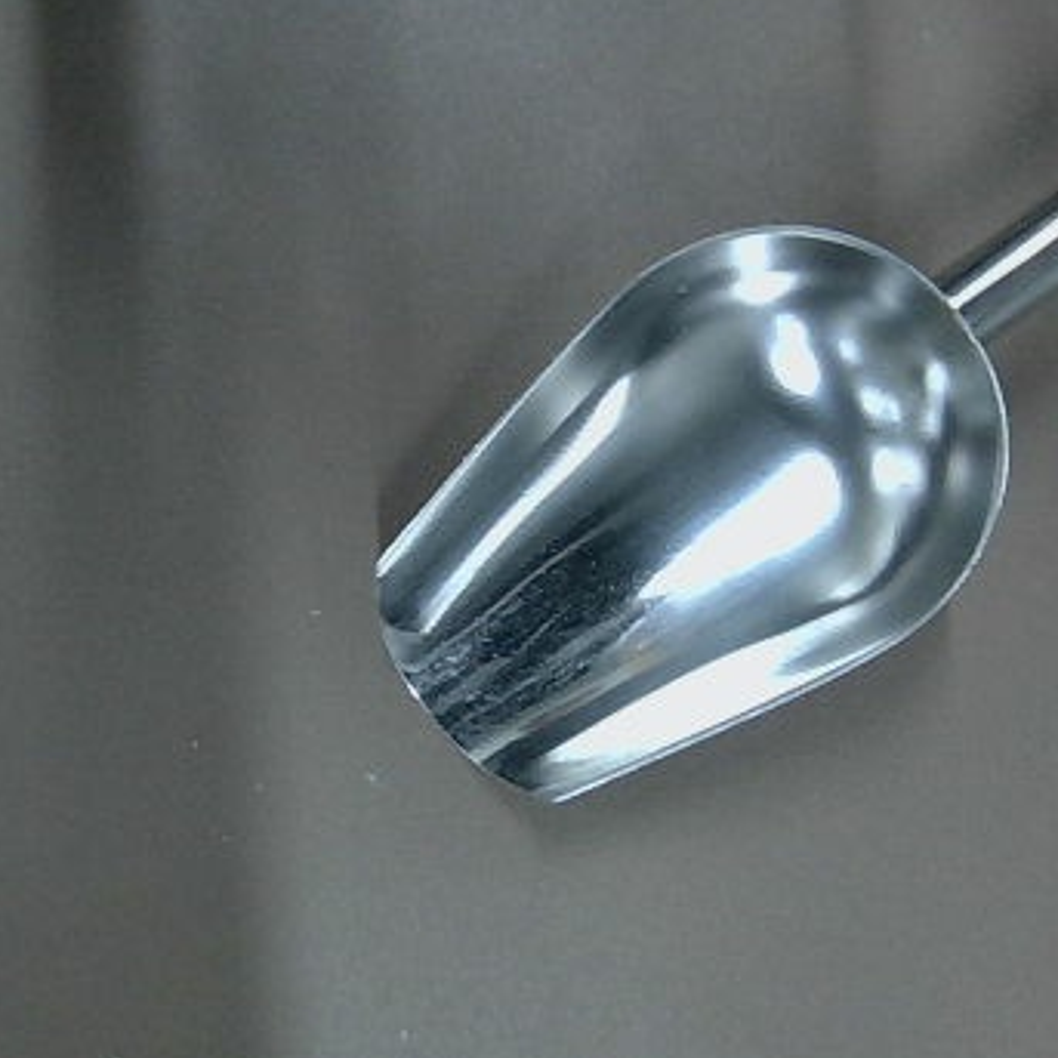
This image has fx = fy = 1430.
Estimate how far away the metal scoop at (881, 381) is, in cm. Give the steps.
Real size ≈ 8.3 cm
Endpoints: (805, 229), (974, 566)
Size in the image = sqrt((974 - 805)^2 + (566 - 229)^2) = 377 px
Depth = focal length * real size / size in the image = 1430 * 8.3 / 377 = 31.5 cm
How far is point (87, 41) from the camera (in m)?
0.347
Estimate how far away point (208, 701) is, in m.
0.349
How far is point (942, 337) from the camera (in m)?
0.308
